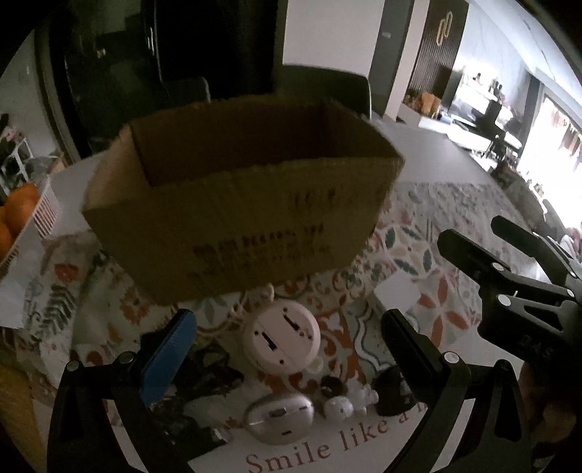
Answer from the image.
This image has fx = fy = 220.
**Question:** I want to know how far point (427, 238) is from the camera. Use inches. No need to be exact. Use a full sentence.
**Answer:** The range from the camera to point (427, 238) is 12 in.

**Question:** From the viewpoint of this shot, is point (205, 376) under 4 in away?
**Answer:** no

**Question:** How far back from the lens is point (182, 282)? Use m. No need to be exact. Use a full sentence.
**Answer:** The camera is separated from point (182, 282) by 0.18 m.

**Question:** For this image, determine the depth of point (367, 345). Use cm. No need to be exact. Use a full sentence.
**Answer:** The camera sees point (367, 345) at a depth of 21 cm.

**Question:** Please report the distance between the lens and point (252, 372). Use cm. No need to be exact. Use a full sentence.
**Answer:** Point (252, 372) is at a depth of 19 cm.

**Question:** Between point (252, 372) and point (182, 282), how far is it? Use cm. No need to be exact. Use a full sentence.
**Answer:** A string stretched from point (182, 282) to point (252, 372) would measure 11 cm.

